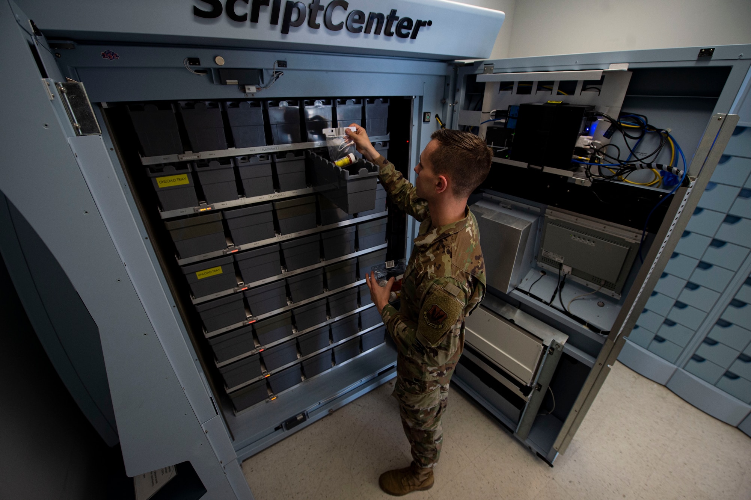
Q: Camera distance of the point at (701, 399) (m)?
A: about 2.436 m
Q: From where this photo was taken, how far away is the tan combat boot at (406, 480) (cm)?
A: about 196.7 cm
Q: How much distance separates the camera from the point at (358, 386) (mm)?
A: about 2524 mm
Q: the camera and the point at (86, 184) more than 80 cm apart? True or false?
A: true
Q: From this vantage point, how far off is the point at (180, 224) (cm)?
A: about 167.2 cm
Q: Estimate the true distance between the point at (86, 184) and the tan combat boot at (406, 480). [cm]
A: about 194.8 cm
